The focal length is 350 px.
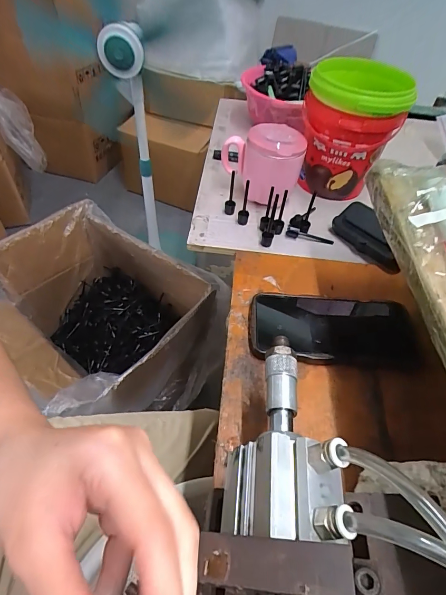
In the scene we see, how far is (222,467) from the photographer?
0.896 ft

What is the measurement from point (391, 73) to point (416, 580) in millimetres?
559

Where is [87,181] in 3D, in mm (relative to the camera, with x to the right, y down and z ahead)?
(-670, -574, 1717)

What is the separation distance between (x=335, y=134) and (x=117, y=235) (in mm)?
585

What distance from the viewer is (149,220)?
1.325 m

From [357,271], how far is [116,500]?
0.374m

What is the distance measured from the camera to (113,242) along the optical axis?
3.003ft

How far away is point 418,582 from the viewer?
7.60 inches

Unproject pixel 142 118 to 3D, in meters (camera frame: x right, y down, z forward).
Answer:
(-0.237, -0.522, 1.016)

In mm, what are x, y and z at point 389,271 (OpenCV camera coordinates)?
(203, -31, 424)

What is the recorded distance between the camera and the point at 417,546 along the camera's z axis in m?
0.150

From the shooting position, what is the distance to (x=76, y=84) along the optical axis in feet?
4.880

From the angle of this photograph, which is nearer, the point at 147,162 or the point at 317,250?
the point at 317,250

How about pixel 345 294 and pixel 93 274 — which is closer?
pixel 345 294

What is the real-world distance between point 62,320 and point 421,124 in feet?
3.406

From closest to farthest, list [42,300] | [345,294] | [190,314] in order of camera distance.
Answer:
[345,294] < [190,314] < [42,300]

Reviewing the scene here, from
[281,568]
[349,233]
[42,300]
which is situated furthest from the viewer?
[42,300]

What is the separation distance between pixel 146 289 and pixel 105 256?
16.3 centimetres

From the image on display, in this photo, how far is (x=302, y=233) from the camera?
460 millimetres

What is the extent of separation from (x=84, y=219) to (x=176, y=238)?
772 millimetres

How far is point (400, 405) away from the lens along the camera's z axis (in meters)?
0.318

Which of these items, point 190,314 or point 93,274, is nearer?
point 190,314

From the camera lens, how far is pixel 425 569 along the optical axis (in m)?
0.196
